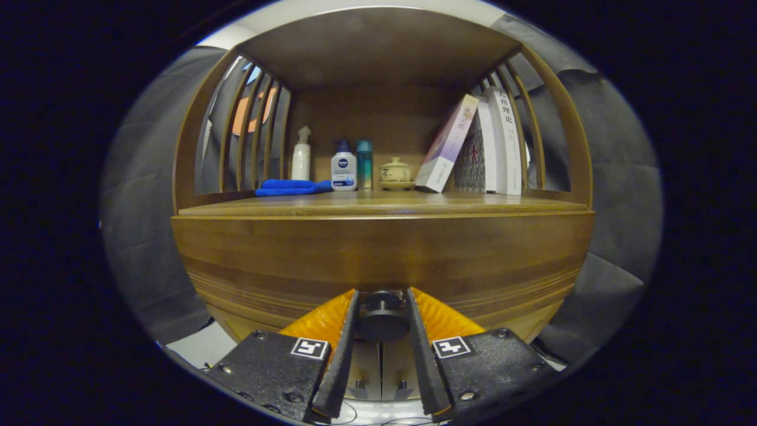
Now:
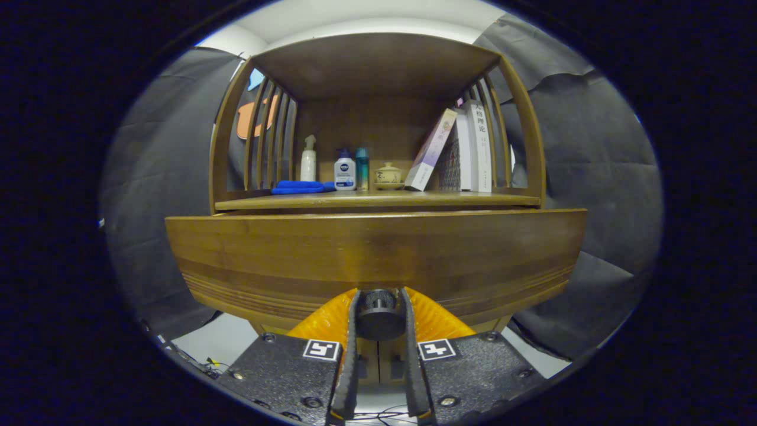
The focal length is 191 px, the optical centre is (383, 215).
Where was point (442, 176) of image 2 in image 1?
[459, 174]
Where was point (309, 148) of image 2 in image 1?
[302, 141]
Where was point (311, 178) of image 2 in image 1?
[304, 177]
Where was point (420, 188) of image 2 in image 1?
[436, 188]
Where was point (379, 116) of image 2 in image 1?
[385, 105]
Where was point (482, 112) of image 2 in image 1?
[507, 100]
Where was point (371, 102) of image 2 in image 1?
[374, 89]
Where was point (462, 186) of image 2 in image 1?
[487, 186]
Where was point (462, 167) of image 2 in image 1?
[486, 164]
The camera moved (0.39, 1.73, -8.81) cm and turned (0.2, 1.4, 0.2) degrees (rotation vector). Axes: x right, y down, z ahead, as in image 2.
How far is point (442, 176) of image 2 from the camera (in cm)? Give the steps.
In image 1: (459, 174)
Lens distortion: too large to triangulate
Depth ≈ 52.7 cm
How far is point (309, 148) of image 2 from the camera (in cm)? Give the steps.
In image 1: (302, 141)
Lens distortion: too large to triangulate
Depth ≈ 49.8 cm
